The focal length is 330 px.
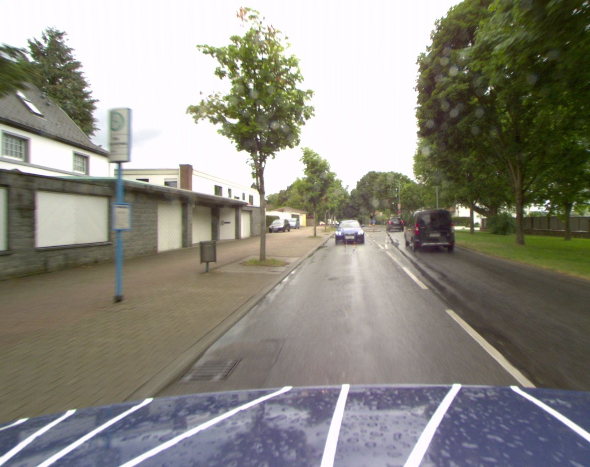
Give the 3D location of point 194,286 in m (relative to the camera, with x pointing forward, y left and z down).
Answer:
(8.35, 2.28, 1.24)

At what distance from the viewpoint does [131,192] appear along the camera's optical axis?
37.9 ft

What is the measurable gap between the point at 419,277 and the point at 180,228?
11254mm

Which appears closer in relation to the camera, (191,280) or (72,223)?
(191,280)

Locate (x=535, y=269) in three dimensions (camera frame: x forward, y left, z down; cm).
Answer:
(797, -648, 98)

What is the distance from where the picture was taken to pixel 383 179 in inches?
2534

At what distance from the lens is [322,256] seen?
14549 millimetres

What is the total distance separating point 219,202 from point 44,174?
7.62 meters

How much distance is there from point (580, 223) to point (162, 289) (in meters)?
32.5

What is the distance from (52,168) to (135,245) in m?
8.64

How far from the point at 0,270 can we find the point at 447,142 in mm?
17672

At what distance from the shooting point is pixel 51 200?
30.7 ft

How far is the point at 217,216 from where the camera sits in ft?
71.6

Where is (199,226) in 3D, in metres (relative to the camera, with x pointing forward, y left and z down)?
(19.49, 5.14, -0.45)

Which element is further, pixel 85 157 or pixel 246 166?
pixel 85 157

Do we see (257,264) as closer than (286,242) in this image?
Yes

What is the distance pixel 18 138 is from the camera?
15754 millimetres

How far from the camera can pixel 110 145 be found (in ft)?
19.7

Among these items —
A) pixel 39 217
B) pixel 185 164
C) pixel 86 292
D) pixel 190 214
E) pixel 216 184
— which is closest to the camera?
pixel 86 292

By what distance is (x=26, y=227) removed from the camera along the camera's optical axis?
28.3 ft

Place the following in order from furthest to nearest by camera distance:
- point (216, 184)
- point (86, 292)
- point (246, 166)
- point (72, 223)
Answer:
point (216, 184) → point (246, 166) → point (72, 223) → point (86, 292)

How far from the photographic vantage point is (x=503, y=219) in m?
26.9

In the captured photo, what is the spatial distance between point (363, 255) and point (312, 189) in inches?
512
